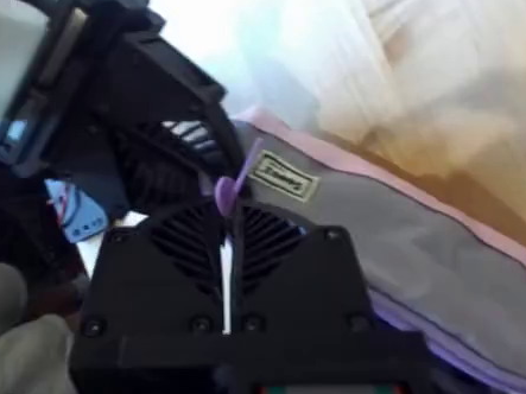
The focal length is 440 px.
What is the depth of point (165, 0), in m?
0.367
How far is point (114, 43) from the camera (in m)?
0.179
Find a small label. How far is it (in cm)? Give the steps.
Location: (292, 188)
Endpoints: (277, 190), (290, 165)
Apparent size = sqrt((290 - 277)^2 + (190 - 165)^2) = 28 px
Actual size: about 1.7 cm
Distance from the camera = focal length * actual size / apparent size = 440 * 1.7 / 28 = 26.7 cm
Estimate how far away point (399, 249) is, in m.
0.231
